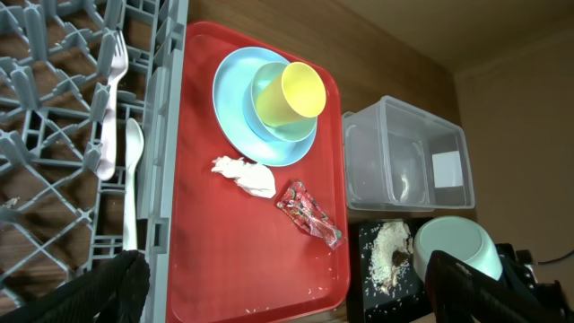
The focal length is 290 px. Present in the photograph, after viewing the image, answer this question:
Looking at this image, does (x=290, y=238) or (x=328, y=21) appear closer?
(x=290, y=238)

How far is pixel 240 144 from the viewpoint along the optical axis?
0.409 meters

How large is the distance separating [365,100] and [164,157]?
47.4 cm

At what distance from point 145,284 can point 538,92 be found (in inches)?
38.84

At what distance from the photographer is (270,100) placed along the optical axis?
0.378 metres

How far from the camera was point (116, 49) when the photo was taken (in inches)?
11.65

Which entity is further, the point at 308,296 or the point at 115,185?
the point at 308,296

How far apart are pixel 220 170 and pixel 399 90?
0.530 meters

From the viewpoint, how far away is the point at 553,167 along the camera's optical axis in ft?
2.353

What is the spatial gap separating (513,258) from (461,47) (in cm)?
58.6

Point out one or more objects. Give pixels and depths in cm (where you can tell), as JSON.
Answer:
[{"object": "light blue bowl", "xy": [287, 130], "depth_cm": 42.0}, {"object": "white fork", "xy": [112, 100]}]

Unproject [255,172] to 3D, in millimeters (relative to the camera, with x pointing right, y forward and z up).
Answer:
(-43, 386, -14)

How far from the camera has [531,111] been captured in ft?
2.498

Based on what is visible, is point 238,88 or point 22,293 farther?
point 238,88

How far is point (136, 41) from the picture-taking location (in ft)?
1.142

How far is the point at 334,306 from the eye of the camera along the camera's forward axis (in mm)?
443

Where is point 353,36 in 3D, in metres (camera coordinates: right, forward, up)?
(0.146, 0.636, 0.276)

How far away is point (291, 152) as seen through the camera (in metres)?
0.451
